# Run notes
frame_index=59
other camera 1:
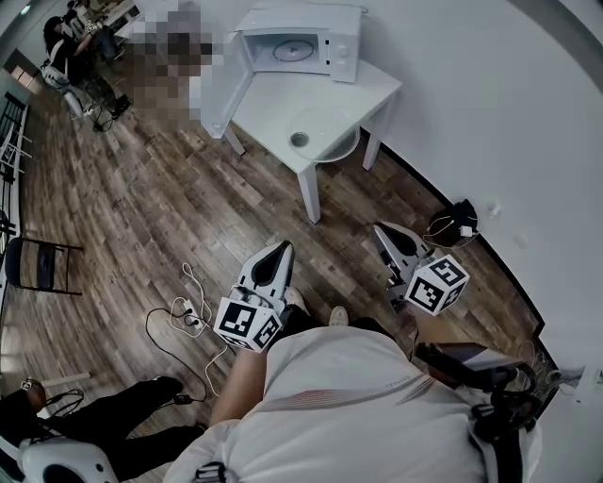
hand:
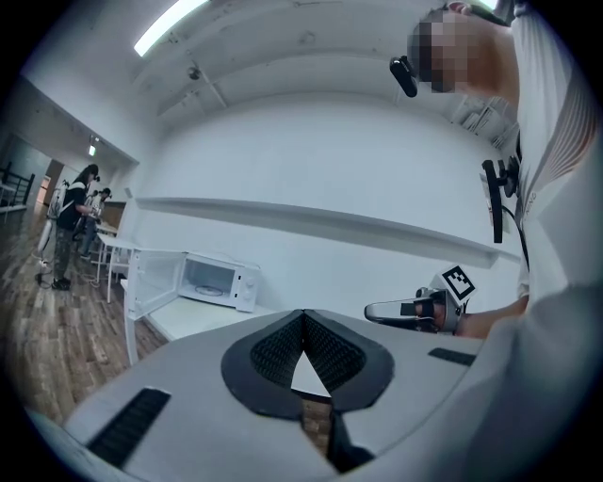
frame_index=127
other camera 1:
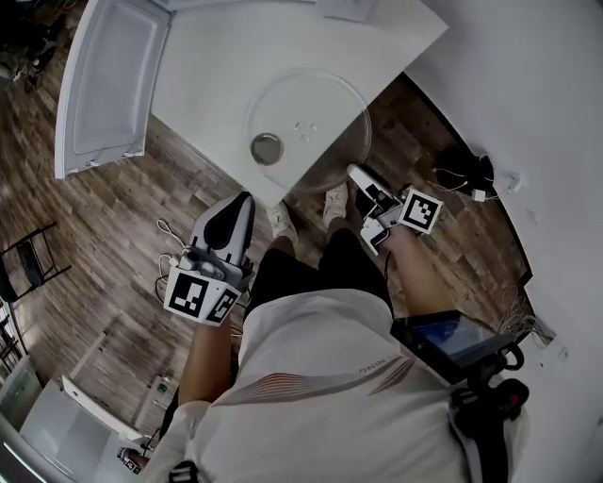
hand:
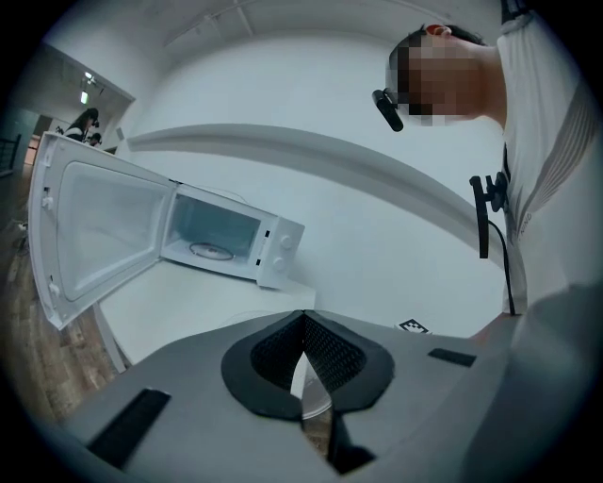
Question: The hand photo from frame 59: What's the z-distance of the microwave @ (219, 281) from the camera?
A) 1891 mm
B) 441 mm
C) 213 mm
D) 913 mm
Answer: D

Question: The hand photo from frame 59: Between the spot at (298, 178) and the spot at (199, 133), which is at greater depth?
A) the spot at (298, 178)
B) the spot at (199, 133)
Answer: B

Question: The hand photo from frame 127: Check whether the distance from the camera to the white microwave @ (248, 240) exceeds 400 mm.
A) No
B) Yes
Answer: B

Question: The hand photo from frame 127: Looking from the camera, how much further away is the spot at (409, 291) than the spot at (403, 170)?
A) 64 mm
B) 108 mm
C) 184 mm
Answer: B

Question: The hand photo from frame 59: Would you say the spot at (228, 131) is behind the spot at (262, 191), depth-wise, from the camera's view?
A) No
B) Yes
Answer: B

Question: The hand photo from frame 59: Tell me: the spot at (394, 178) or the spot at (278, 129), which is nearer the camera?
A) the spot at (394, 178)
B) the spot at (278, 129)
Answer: A

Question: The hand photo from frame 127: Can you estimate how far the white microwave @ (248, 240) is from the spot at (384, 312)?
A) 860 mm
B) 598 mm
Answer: A

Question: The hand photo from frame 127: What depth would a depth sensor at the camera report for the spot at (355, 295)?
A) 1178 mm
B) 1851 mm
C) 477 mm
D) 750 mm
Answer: D

